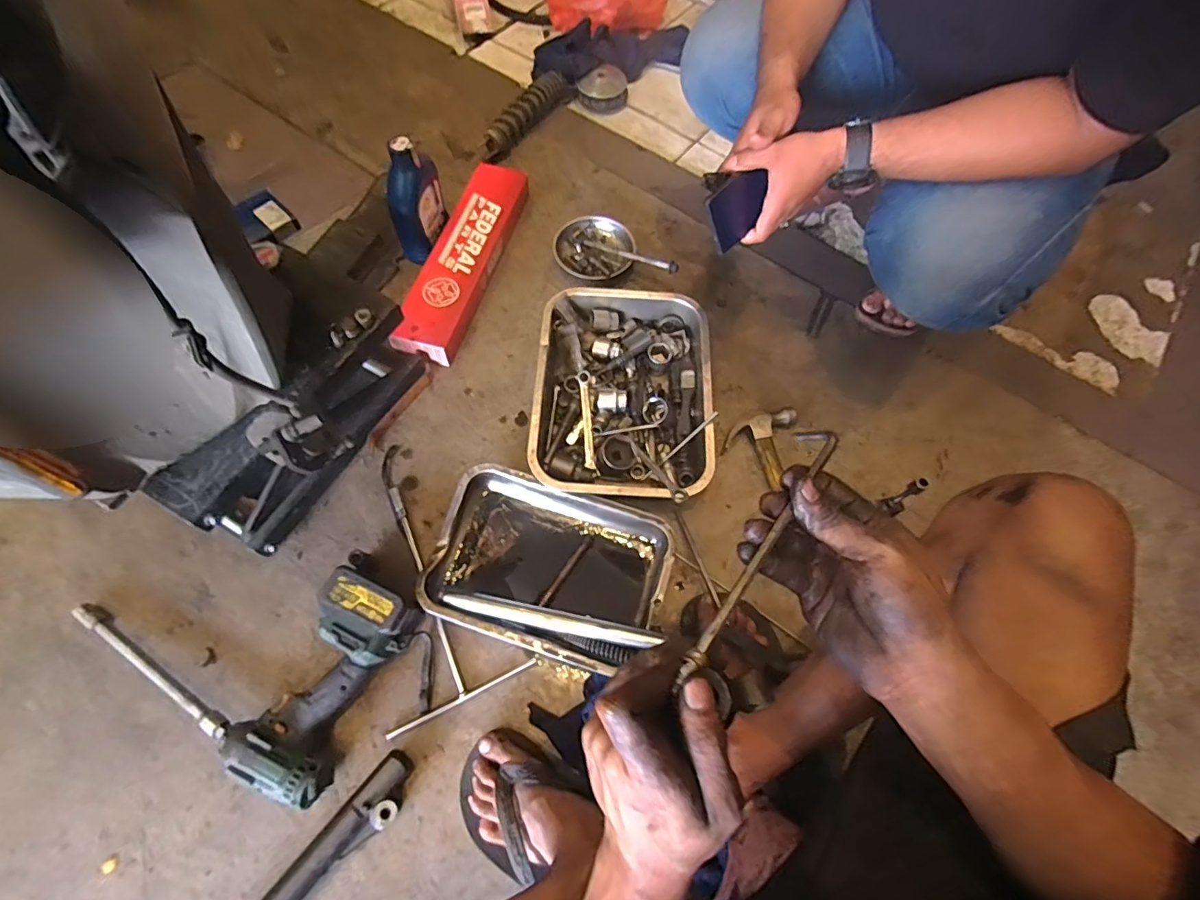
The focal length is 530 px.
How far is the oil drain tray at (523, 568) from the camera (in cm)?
71.9
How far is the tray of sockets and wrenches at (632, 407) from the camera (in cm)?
82.7
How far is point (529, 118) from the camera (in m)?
1.10
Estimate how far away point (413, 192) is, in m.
0.88
